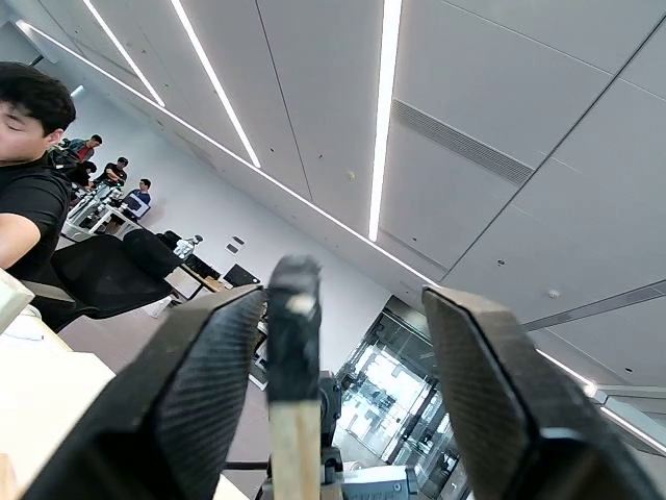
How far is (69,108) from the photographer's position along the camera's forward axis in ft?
2.92

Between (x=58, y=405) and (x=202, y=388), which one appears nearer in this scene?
(x=202, y=388)

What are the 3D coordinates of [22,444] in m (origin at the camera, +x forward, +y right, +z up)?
(0.371, -0.383, -0.206)

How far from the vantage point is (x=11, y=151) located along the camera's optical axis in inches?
32.62

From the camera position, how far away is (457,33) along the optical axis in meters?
1.71

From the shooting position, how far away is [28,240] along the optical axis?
2.533ft

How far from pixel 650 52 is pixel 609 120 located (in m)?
0.36

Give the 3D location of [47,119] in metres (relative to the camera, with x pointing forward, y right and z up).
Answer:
(0.846, -0.794, 0.418)

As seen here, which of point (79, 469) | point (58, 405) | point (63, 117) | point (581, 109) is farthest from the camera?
point (581, 109)

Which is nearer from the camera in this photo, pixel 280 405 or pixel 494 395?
pixel 494 395

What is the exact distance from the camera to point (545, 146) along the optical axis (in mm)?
1922

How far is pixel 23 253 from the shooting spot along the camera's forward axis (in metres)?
0.77

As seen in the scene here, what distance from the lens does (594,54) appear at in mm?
1416

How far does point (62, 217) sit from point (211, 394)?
119.0 centimetres

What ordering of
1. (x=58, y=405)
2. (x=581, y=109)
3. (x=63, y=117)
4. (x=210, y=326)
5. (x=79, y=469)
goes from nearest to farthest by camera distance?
(x=79, y=469)
(x=210, y=326)
(x=58, y=405)
(x=63, y=117)
(x=581, y=109)

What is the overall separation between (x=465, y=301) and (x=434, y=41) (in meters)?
2.24

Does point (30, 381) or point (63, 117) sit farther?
point (63, 117)

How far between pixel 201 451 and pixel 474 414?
5.6 cm

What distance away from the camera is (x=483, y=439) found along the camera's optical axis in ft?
0.21

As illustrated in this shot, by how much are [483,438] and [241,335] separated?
6.1 cm

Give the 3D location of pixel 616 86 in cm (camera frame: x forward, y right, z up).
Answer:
(147.0, 130.8, 88.0)

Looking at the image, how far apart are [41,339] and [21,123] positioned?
62.2 centimetres

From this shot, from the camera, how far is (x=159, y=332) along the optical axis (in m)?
0.07
